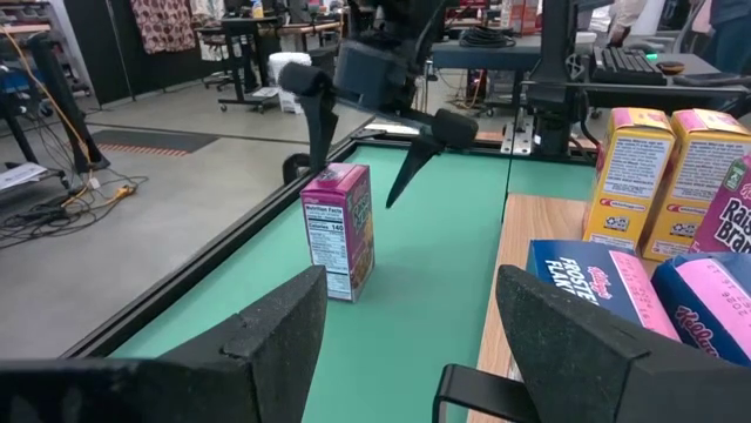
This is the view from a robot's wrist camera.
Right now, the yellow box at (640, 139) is 285 millimeters from the gripper tips.
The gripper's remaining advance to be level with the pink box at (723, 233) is 141 millimeters.
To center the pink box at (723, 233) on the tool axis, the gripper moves 224 millimeters to the right and 44 millimeters down.
